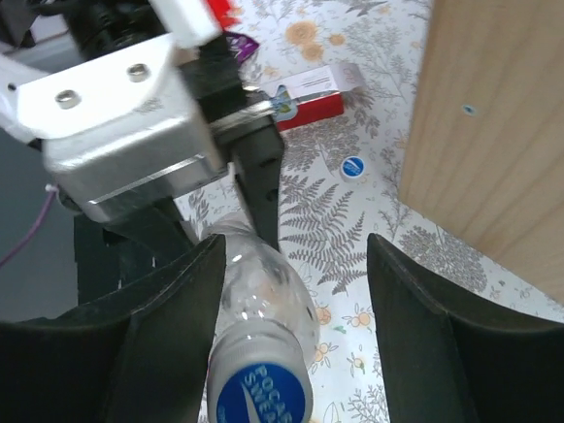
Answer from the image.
**Reading the photo as a north-up map, which of the label at pixel (264,393) or the bottle cap at pixel (352,166) would you reach first when walking in from its northern edge?
A. the label
B. the bottle cap**
B

**If y increases upward from the bottom of the image, is the y of the bottle cap at pixel (352,166) minus the y of the label at pixel (264,393) negative or positive?
A. negative
B. positive**
B

**Suppose the label at pixel (264,393) is dragged straight away from the bottle cap at pixel (352,166). Which way does it move in the camera's view, left or right?
A. left
B. right**
A

**If the lens is focused on the label at pixel (264,393), should I tell the photographer to turn the focus farther or nearer to sharpen the bottle cap at pixel (352,166)?
A. farther
B. nearer**
A

**If a cursor that belongs on the label at pixel (264,393) sat on the bottle cap at pixel (352,166) instead, which way would it be off, left or right?
A. right
B. left**
A

